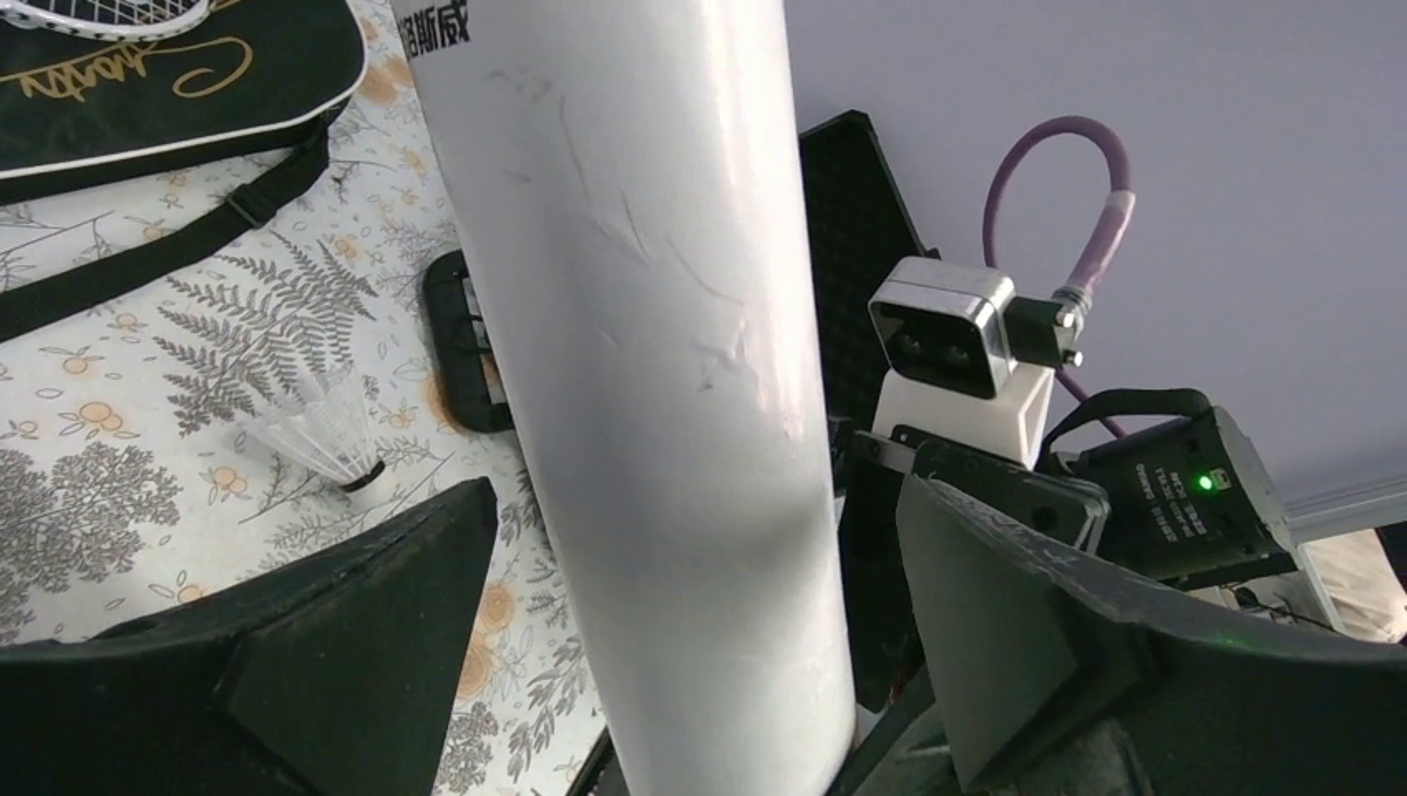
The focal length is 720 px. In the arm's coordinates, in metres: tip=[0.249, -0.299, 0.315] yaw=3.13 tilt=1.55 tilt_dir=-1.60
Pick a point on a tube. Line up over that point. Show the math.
Tube: at (608, 103)
Where the gripper would land: (696, 495)
Error right in the picture ≈ -0.063 m
Error up in the picture ≈ 0.022 m
Picture right, in the arm's axes = (cos(yaw), sin(yaw)) = (cos(3.13), sin(3.13)) = (-1.000, 0.012)
Picture up, in the arm's axes = (-sin(yaw), cos(yaw)) = (-0.012, -1.000)
Move = error right × picture right + error up × picture up = -0.063 × (-1.000, 0.012) + 0.022 × (-0.012, -1.000) = (0.063, -0.023) m
New position = tip + move = (0.249, -0.299) + (0.063, -0.023) = (0.312, -0.322) m
Distance to move = √(0.063² + (-0.023)²) = 0.067 m
Already lined up (within 0.02 m)? 0.067 ≥ 0.02, so no
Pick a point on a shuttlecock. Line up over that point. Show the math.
Shuttlecock: at (314, 423)
Where the gripper would land: (696, 495)
Error right in the picture ≈ -0.001 m
Error up in the picture ≈ 0.164 m
Picture right, in the arm's axes = (cos(yaw), sin(yaw)) = (cos(3.13), sin(3.13)) = (-1.000, 0.012)
Picture up, in the arm's axes = (-sin(yaw), cos(yaw)) = (-0.012, -1.000)
Move = error right × picture right + error up × picture up = -0.001 × (-1.000, 0.012) + 0.164 × (-0.012, -1.000) = (-0.001, -0.164) m
New position = tip + move = (0.249, -0.299) + (-0.001, -0.164) = (0.248, -0.463) m
Distance to move = √((-0.001)² + (-0.164)²) = 0.164 m
Already lined up (within 0.02 m)? 0.164 ≥ 0.02, so no
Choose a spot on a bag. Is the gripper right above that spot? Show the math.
Bag: at (130, 108)
Where the gripper would land: (696, 495)
Error right in the picture ≈ -0.152 m
Error up in the picture ≈ 0.282 m
Picture right, in the arm's axes = (cos(yaw), sin(yaw)) = (cos(3.13), sin(3.13)) = (-1.000, 0.012)
Picture up, in the arm's axes = (-sin(yaw), cos(yaw)) = (-0.012, -1.000)
Move = error right × picture right + error up × picture up = -0.152 × (-1.000, 0.012) + 0.282 × (-0.012, -1.000) = (0.149, -0.284) m
New position = tip + move = (0.249, -0.299) + (0.149, -0.284) = (0.398, -0.583) m
Distance to move = √(0.149² + (-0.284)²) = 0.321 m
Lined up (within 0.02 m)? 0.321 ≥ 0.02, so no
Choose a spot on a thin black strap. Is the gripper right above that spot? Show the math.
Thin black strap: at (42, 302)
Where the gripper would land: (696, 495)
Error right in the picture ≈ -0.129 m
Error up in the picture ≈ 0.160 m
Picture right, in the arm's axes = (cos(yaw), sin(yaw)) = (cos(3.13), sin(3.13)) = (-1.000, 0.012)
Picture up, in the arm's axes = (-sin(yaw), cos(yaw)) = (-0.012, -1.000)
Move = error right × picture right + error up × picture up = -0.129 × (-1.000, 0.012) + 0.160 × (-0.012, -1.000) = (0.127, -0.162) m
New position = tip + move = (0.249, -0.299) + (0.127, -0.162) = (0.376, -0.461) m
Distance to move = √(0.127² + (-0.162)²) = 0.206 m
Lined up (within 0.02 m)? 0.206 ≥ 0.02, so no
